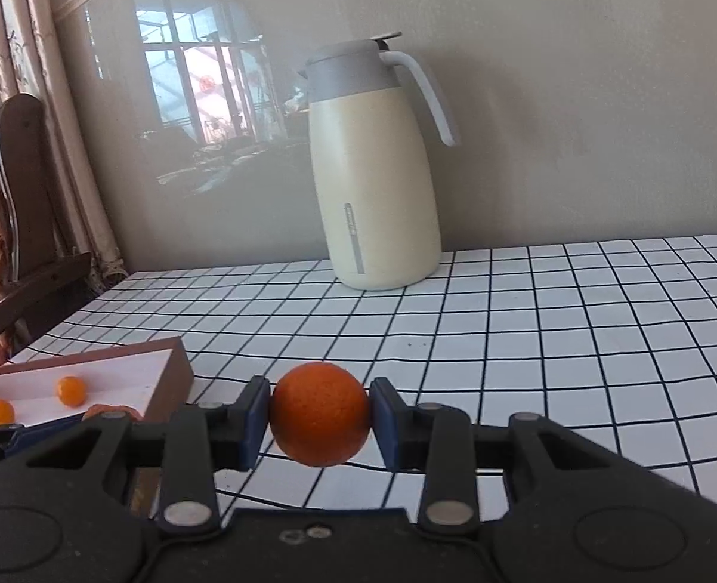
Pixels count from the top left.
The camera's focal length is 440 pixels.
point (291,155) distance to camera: 602 millimetres
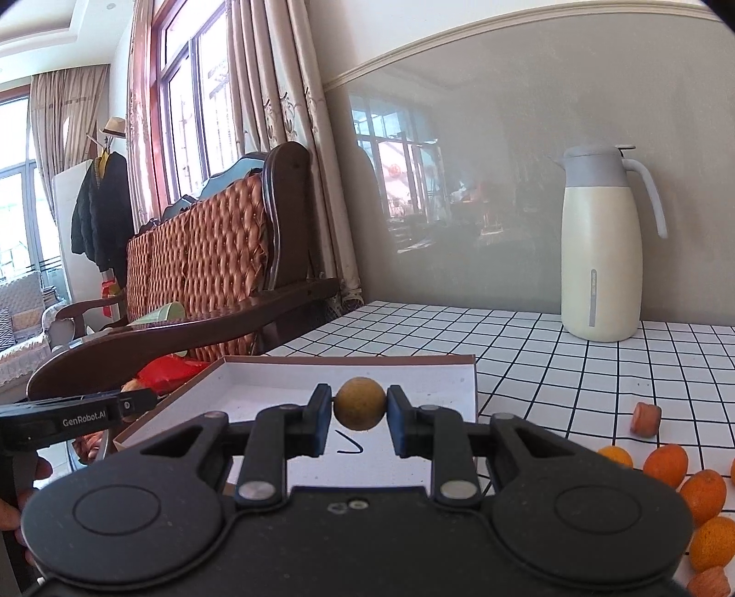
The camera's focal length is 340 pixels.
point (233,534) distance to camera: 44 millimetres
